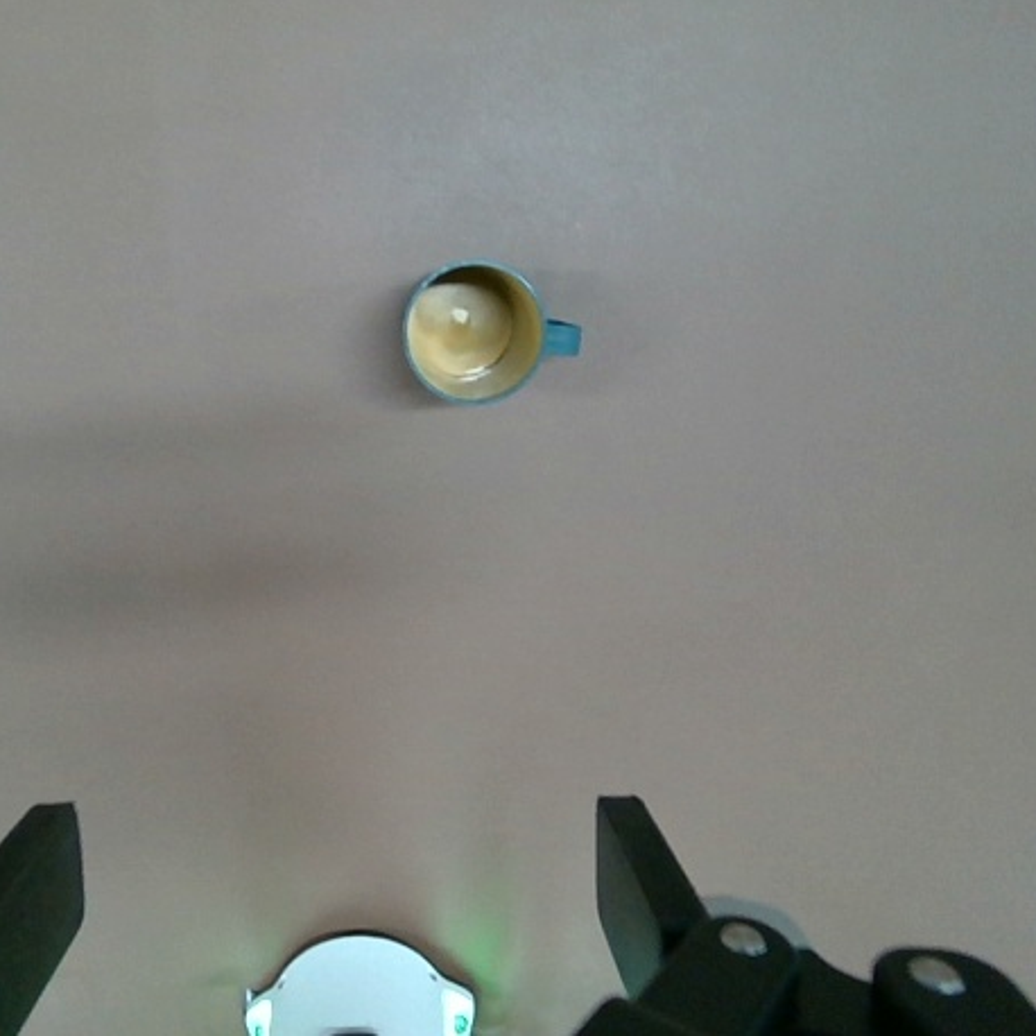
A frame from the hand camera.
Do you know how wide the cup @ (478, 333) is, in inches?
Maybe 3.6 in.

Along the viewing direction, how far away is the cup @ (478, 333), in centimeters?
It's roughly 57.2 cm from the lens.

